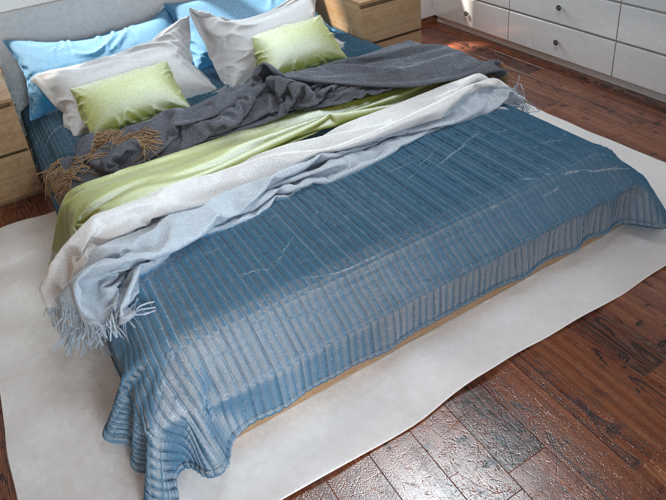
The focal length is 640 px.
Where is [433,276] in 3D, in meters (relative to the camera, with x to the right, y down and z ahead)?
(0.31, 0.08, 2.04)

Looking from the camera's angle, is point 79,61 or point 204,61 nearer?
point 79,61

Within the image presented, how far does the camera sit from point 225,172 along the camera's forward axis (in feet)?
7.71

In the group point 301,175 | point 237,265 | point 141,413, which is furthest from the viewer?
point 301,175

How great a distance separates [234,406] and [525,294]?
3.46 feet

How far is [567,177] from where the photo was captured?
232 cm

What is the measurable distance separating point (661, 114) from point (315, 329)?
231 cm

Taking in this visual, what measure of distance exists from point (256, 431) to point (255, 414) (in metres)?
0.08

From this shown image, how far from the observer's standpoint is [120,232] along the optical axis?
6.96 ft

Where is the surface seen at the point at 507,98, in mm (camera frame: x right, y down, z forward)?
(764, -657, 2736)

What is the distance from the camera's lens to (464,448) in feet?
6.06

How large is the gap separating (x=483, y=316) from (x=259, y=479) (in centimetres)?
87

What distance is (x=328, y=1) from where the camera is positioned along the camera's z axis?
3.70 meters

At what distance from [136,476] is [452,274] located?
1069mm

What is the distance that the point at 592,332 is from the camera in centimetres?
212

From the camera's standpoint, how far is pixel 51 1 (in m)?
3.14

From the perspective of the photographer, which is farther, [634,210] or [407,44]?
[407,44]

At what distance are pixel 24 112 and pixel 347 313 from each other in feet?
7.68

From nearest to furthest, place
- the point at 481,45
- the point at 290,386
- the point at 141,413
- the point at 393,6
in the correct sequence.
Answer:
the point at 141,413
the point at 290,386
the point at 393,6
the point at 481,45

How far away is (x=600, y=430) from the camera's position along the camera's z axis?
73.1 inches

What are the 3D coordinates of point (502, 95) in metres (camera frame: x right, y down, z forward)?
(0.75, -0.67, 2.75)

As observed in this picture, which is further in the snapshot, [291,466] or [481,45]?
[481,45]

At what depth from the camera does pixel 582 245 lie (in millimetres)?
2403
